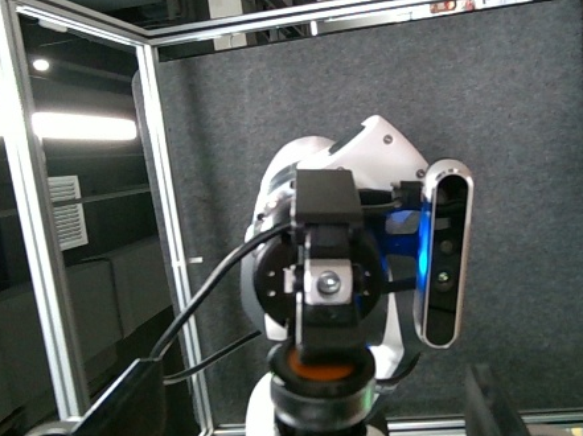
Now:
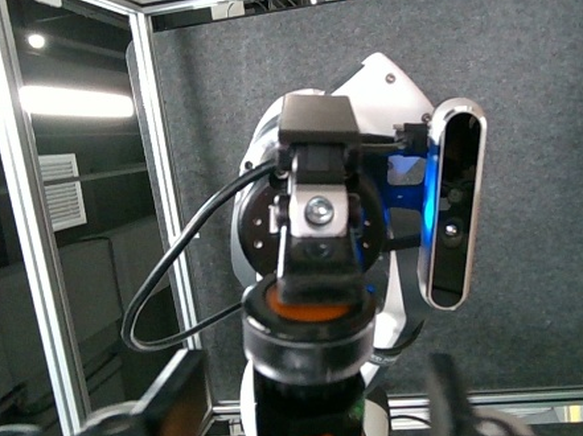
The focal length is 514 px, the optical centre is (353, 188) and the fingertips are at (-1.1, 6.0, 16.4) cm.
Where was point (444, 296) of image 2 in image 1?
[437, 336]
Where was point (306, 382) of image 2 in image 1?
[319, 429]
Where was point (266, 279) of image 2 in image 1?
[286, 341]
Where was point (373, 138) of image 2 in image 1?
[373, 195]
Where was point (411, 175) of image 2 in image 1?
[407, 224]
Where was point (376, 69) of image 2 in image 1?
[375, 131]
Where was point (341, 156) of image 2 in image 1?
[346, 234]
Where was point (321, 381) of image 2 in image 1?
[332, 428]
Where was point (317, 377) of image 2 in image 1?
[328, 425]
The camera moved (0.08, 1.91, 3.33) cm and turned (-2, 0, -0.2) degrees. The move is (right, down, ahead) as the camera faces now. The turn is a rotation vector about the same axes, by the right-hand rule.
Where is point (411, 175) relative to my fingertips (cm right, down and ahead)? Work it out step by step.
In image 1: (407, 224)
Lens distortion: small
Corrected for the turn = (407, 224) rotated by (2, 0, 0.2) degrees = (407, 206)
Parallax in y = 206 - 175 = 31 px
Pixels from centre = 206 - 188 = 18 px
Depth = (focal length * move down - pixels from centre * move ahead) / parallax = (514 * 1.91 - 18 * 3.33) / 31 = (981.74 - 59.94) / 31 = 921.8 / 31 = 29.7 cm
Right of the camera = (x - centre x) * depth / focal length = (411 - 353) * 29.7 / 514 = 3.4 cm
Down from the camera = (y - centre y) * depth / focal length = (175 - 188) * 29.7 / 514 = -0.8 cm
Offset = (right, down, depth) - fingertips = (3.4, -0.8, 29.7) - (-1.1, 6.0, 16.4) = (4.5, -6.8, 13.3) cm
Between the fingers? no
